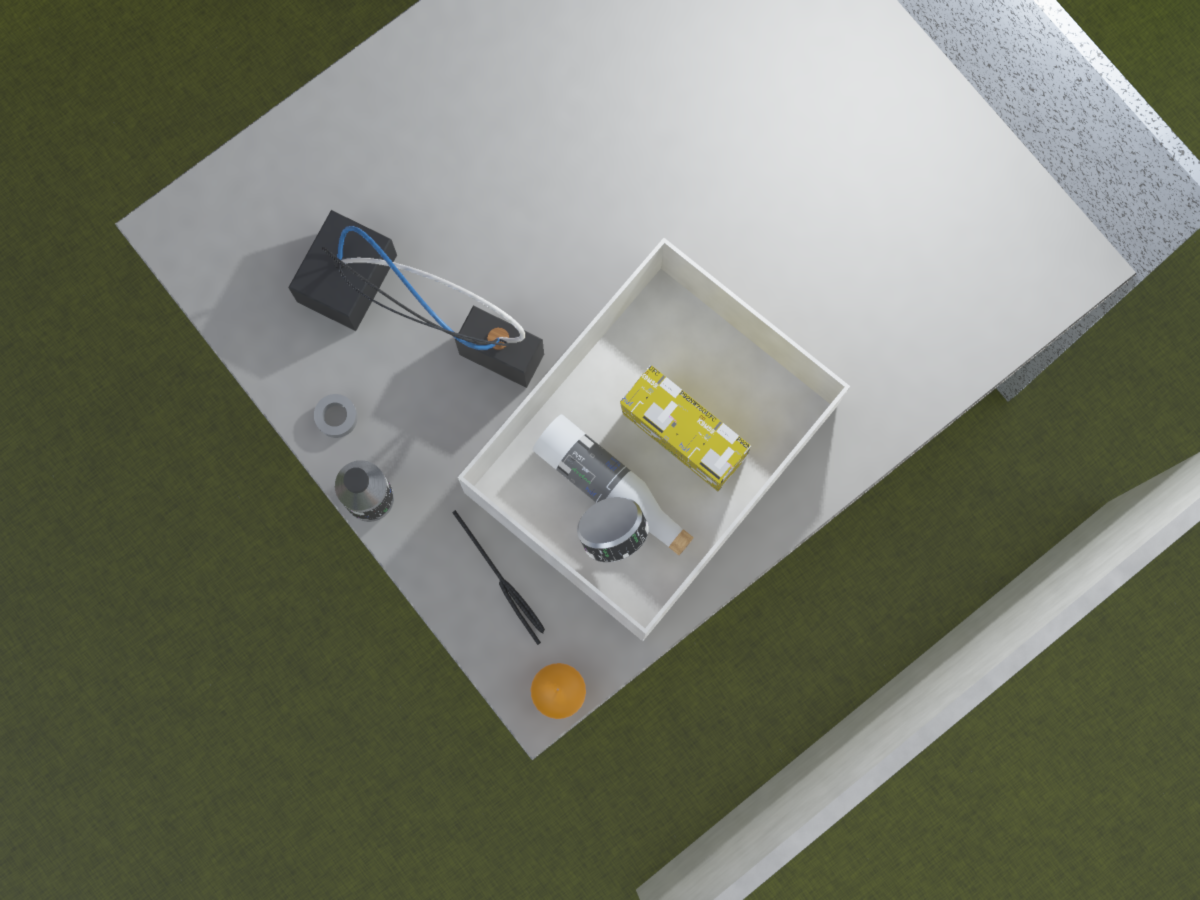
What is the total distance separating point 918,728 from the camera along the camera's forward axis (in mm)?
2047

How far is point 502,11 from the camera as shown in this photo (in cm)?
246.1

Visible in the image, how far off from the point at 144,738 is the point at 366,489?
3.494ft

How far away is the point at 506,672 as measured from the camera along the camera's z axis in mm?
2299

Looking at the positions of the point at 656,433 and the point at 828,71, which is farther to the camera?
the point at 828,71

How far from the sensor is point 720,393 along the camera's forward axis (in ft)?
7.753

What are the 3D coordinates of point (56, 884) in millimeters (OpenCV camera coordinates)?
(-906, 725, 3010)

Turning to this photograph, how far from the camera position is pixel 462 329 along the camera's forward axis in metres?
2.291

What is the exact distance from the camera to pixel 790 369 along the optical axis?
235.7 cm

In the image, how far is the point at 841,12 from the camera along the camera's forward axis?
2463 mm

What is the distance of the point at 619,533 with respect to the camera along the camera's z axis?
221.1 centimetres

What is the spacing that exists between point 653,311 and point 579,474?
0.830 ft

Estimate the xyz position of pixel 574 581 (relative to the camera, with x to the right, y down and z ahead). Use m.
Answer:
(-0.032, 0.166, 2.281)

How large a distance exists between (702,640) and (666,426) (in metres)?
0.918

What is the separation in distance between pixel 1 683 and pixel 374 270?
122.1cm

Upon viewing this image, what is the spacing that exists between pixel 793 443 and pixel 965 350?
26.2cm

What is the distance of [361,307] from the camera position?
2344 millimetres

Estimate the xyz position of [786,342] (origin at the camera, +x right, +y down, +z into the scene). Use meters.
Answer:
(0.234, -0.135, 2.265)

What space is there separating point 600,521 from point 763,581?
0.926 m

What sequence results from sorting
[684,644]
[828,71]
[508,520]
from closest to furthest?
[508,520]
[828,71]
[684,644]

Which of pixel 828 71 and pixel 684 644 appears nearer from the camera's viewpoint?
pixel 828 71

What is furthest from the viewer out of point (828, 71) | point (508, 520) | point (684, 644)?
point (684, 644)

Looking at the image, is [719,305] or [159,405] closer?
[719,305]
